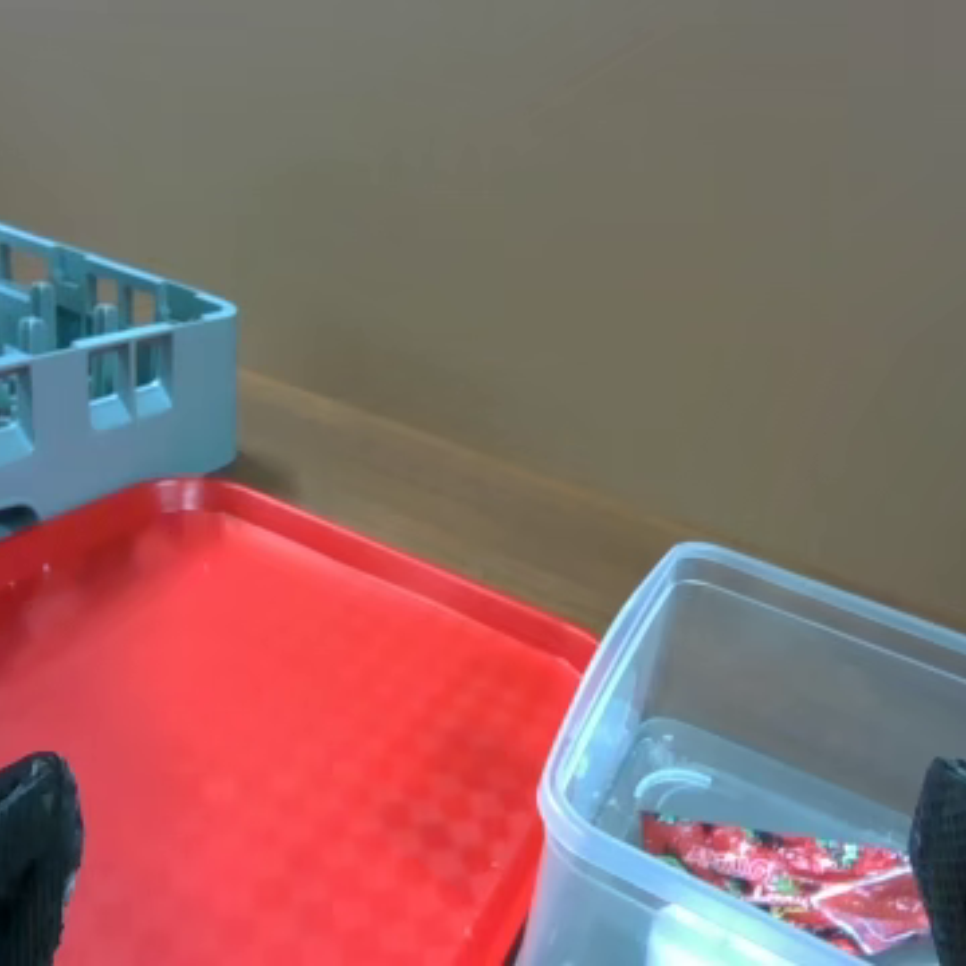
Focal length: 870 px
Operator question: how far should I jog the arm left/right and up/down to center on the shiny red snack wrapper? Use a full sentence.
Pointing the fingers straight at the shiny red snack wrapper calls for a shift of 12.5 centimeters right and 20.1 centimeters down.
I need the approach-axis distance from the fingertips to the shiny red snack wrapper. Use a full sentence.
The forward distance from the fingertips along the tool axis to the shiny red snack wrapper is 15.9 centimeters.
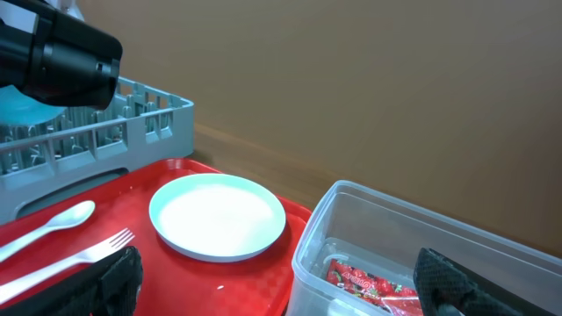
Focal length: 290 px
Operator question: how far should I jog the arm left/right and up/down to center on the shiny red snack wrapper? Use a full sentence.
Pointing the fingers straight at the shiny red snack wrapper calls for a shift of 12.4 centimeters right and 20.3 centimeters down.
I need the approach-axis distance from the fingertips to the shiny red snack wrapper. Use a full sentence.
The forward distance from the fingertips along the tool axis to the shiny red snack wrapper is 15.5 centimeters.
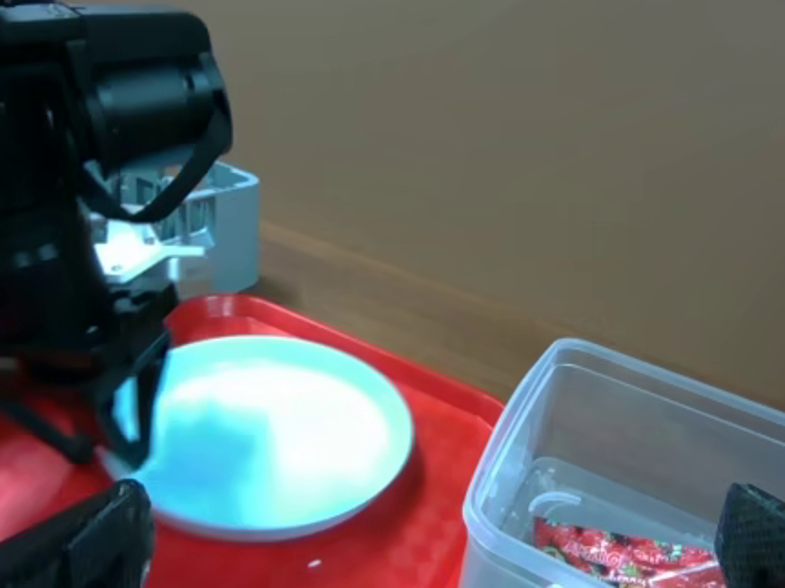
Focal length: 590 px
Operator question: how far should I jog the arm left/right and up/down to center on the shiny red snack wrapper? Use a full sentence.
Pointing the fingers straight at the shiny red snack wrapper calls for a shift of 12.5 centimeters right and 20.1 centimeters down.
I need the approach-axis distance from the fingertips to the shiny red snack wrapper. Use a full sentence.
The forward distance from the fingertips along the tool axis to the shiny red snack wrapper is 15.8 centimeters.
